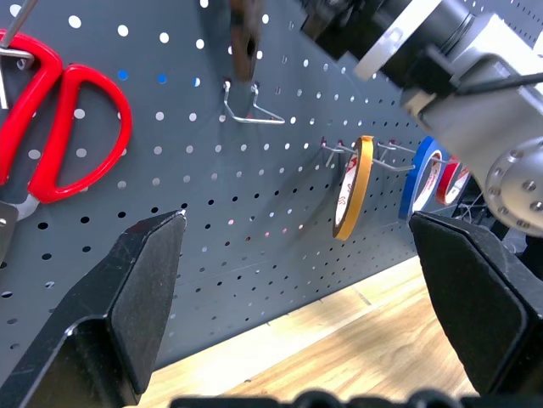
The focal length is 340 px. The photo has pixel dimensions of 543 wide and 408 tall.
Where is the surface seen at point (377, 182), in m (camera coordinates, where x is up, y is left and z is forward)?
(0.029, -0.139, 0.436)

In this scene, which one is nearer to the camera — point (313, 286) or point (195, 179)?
point (195, 179)

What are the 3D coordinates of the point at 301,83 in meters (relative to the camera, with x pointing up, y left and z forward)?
(0.104, -0.026, 0.289)

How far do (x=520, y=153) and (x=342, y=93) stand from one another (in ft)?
0.594

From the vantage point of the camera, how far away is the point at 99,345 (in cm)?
6.2

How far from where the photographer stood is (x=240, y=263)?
342 millimetres

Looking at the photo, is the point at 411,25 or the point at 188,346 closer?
the point at 411,25

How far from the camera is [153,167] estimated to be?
0.784ft

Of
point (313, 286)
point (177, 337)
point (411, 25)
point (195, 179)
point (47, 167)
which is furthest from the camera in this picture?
point (313, 286)

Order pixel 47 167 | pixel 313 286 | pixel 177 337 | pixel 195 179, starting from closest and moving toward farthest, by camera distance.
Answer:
pixel 47 167 < pixel 195 179 < pixel 177 337 < pixel 313 286

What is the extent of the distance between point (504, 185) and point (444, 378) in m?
0.312

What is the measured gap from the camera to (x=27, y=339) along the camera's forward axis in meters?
0.240

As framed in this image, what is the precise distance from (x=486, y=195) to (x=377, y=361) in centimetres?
28.0

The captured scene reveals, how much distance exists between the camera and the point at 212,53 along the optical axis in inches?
9.03

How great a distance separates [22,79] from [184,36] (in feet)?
0.310

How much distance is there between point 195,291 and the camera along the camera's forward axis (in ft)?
1.055

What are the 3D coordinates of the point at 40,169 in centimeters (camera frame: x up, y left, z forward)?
(2.0, 13.2, 19.0)

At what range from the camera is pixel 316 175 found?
0.354 meters

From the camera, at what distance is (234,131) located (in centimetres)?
26.8

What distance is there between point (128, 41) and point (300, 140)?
0.170 metres

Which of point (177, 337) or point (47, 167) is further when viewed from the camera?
point (177, 337)

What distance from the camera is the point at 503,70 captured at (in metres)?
0.169

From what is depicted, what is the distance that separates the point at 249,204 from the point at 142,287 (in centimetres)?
24.1
